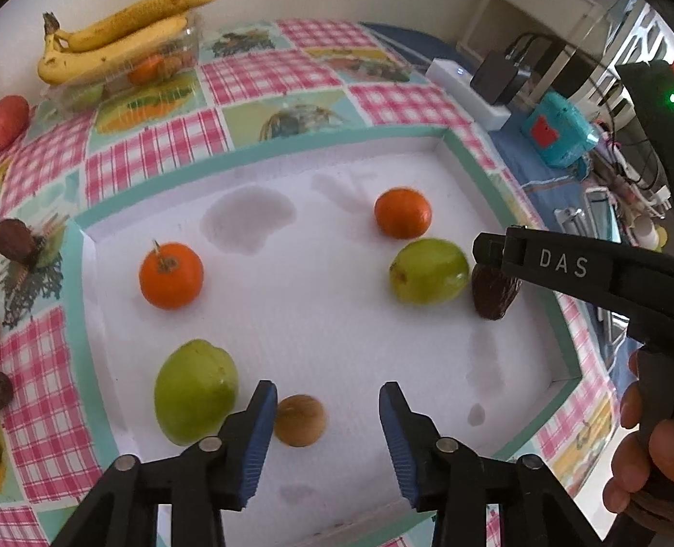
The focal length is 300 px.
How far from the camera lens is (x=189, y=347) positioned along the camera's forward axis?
115 mm

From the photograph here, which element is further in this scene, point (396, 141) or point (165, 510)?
point (396, 141)

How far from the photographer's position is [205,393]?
0.349 feet

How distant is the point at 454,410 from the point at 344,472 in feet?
0.25

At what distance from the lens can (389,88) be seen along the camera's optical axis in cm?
26.4

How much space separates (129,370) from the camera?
0.422 ft

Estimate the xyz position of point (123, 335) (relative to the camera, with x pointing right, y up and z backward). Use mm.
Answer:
(-122, -32, -135)

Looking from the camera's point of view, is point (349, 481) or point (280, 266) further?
point (280, 266)

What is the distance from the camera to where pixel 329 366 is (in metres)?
0.15

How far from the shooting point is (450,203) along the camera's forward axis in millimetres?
221

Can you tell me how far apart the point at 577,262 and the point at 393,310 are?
11.5 centimetres

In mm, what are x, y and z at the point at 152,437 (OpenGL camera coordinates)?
(-99, -85, -118)

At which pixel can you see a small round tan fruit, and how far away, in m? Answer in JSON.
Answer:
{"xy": [300, 420], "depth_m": 0.120}

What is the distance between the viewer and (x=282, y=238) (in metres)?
0.18

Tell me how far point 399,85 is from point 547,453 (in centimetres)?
37.0

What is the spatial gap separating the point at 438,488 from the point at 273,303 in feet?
0.41

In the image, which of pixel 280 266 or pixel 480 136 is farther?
pixel 480 136

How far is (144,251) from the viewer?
0.515 feet
